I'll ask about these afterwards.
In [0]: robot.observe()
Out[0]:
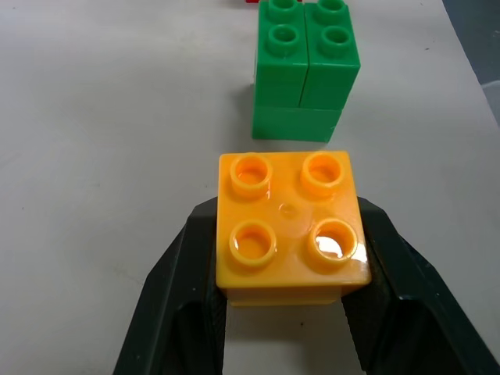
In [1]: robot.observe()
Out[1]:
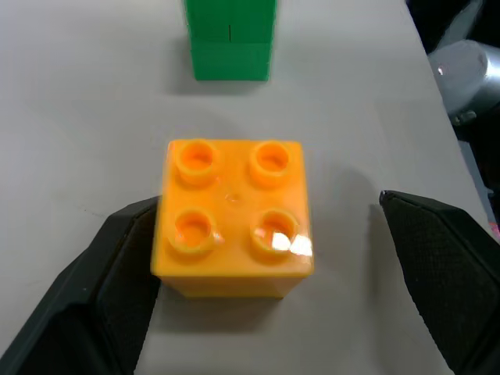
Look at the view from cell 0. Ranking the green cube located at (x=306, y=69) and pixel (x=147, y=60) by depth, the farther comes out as pixel (x=147, y=60).
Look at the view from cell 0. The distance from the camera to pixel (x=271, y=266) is 6.8 centimetres.
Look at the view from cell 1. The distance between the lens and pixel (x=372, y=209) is 10.9 centimetres.
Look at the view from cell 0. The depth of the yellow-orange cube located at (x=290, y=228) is 7.1 centimetres.
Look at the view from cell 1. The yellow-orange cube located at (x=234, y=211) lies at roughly 7.4 centimetres from the camera.
